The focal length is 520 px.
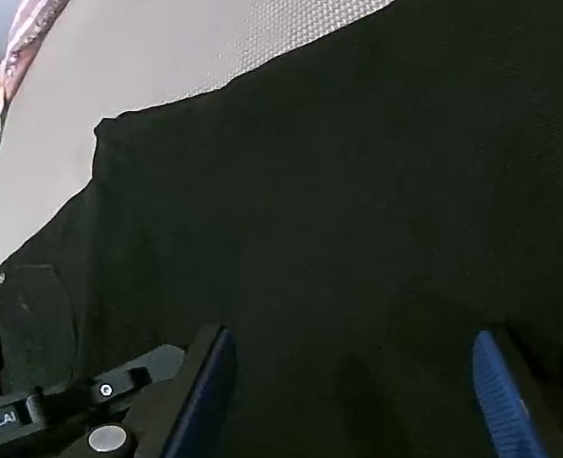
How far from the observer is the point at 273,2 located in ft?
0.78

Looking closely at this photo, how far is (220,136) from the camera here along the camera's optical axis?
0.23 m

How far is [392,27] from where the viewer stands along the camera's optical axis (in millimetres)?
167

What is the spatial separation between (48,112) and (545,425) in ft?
1.78

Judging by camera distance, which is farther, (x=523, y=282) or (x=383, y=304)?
(x=383, y=304)

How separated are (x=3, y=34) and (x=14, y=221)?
24.24 inches

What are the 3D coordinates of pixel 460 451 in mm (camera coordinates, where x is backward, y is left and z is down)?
(-124, -46, 60)

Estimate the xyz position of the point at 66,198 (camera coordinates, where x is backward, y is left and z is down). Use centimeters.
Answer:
(-40.4, 17.7, -2.3)

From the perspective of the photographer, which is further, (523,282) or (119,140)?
(119,140)

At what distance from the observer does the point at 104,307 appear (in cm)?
29.0

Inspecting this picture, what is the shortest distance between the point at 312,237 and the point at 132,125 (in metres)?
0.16

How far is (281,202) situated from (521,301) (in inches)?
3.88

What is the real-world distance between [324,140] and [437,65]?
49mm

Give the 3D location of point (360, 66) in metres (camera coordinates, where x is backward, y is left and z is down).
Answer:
(-0.176, -0.027, -0.057)

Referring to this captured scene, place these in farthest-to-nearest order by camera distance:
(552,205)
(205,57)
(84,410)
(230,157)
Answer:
(205,57) > (230,157) > (84,410) > (552,205)

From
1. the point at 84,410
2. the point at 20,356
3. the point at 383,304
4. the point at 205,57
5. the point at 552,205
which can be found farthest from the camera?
the point at 20,356

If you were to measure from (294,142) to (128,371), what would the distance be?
11.3cm

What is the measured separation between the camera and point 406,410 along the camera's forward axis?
139mm

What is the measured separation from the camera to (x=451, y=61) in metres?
0.15

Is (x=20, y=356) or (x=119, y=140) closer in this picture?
(x=119, y=140)

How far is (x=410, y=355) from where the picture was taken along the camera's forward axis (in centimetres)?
14.2

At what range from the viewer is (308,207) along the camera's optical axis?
0.18 metres

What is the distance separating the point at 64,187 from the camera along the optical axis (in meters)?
0.41
